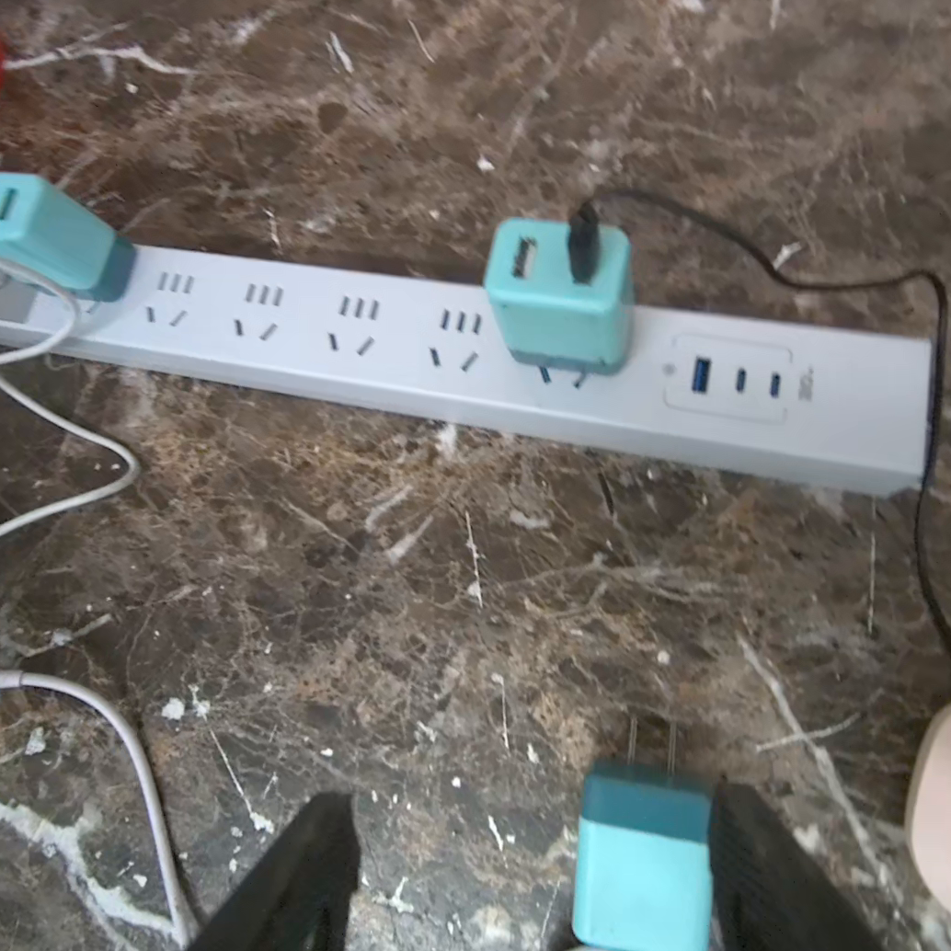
> The arm sets a ruler down so it separates the grey power strip from the teal charger plug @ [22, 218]. Which side of the ruler is the teal charger plug on in the image, left or right?
1: left 2: right
1
> Tapping the grey power strip on its left side as the camera sees it: will that move the grey power strip away from the teal charger plug?
1: no 2: yes
2
